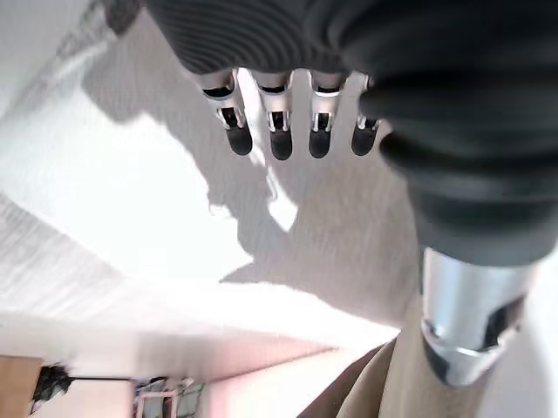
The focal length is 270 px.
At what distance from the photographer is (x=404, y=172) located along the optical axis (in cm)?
7.1

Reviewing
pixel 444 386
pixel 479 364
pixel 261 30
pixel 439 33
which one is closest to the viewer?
pixel 439 33

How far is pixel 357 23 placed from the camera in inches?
2.18

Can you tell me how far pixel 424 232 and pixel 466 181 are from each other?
2.5 centimetres

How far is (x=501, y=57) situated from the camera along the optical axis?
46mm

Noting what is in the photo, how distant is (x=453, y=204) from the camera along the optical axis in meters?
0.070

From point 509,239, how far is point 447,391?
13.5cm

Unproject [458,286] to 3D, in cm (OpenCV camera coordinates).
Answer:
(5.5, 1.9, 8.7)

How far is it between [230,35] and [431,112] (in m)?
0.056

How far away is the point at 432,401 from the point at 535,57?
0.598ft

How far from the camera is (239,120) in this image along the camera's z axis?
150 mm

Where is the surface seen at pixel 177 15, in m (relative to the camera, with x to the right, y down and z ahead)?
(-0.028, -0.055, 0.071)

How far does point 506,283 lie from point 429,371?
107mm

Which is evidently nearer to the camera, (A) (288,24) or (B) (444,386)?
(A) (288,24)

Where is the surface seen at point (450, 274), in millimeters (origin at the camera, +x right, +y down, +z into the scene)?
(51, 16, 85)

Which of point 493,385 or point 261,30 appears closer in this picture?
point 261,30

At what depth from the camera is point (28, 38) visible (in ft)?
0.623

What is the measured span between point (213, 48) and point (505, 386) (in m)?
0.249

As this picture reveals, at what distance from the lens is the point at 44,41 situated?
19.2cm

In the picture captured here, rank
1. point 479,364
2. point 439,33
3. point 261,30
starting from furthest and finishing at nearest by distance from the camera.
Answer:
point 479,364 → point 261,30 → point 439,33

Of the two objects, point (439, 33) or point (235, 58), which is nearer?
point (439, 33)

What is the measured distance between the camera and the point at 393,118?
2.51 inches

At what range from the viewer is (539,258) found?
7.2 cm
